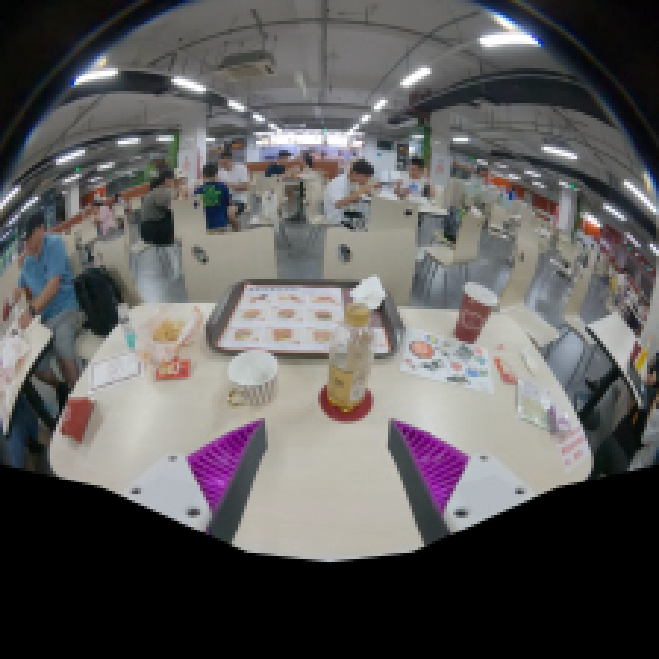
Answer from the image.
Query: Of the spot at pixel [292, 251] and the point at [325, 501], which is a longer way from the camera?
Result: The spot at pixel [292, 251]
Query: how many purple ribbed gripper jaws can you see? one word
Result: two
Query: How far are the spot at pixel [236, 363] and the point at [325, 501] from each other? No need to be exact.
Result: Around 10 in
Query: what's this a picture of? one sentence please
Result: a gripper's two jaws over a pale table in a busy food court, with a tray, a bottle, cups and bits of paper on the table.
Query: How distant is the spot at pixel [169, 151] from the spot at pixel [292, 251]? No need to be exact.
Result: Around 218 in
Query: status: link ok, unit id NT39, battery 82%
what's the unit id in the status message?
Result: it's NT39
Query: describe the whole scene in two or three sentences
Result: it's a wide fisheye view of a large indoor eating area with rows of pale chairs and tables, long ceiling lights and several people sitting around. on the nearest table there's a dark tray with a printed paper liner, a bottle of yellowish liquid on a red coaster, a striped cup, a red cup and some leaflets. two jaws with purple ribbed insides reach in from the bottom.
